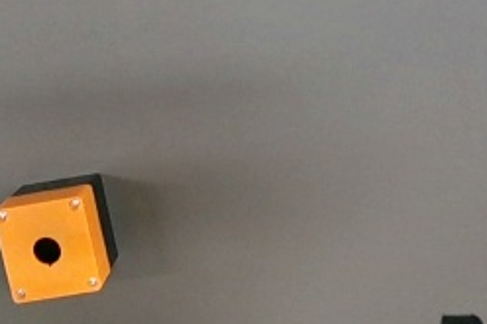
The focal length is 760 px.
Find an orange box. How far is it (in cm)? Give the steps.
Position in the image: (55, 236)
Edges: (44, 183), (67, 295)
Apparent size = sqrt((67 - 44)^2 + (295 - 183)^2) = 114 px
Physical size ≈ 8.9 cm
Distance from the camera = focal length * physical size / apparent size = 760 * 8.9 / 114 = 59.3 cm
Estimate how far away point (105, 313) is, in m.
0.66
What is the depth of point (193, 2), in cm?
61.7
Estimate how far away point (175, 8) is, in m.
0.62
